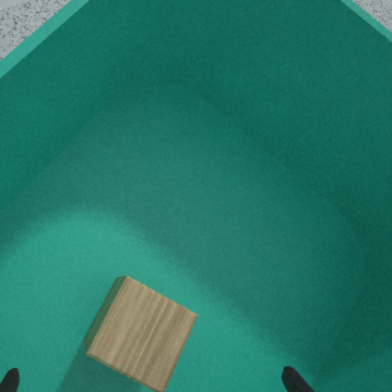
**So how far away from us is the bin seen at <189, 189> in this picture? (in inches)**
6.5 in

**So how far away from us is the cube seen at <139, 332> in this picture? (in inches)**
4.3 in

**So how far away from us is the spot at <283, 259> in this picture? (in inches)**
6.8 in

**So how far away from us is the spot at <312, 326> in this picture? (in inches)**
6.6 in

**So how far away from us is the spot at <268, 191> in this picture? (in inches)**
7.1 in

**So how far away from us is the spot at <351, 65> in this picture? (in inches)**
5.2 in

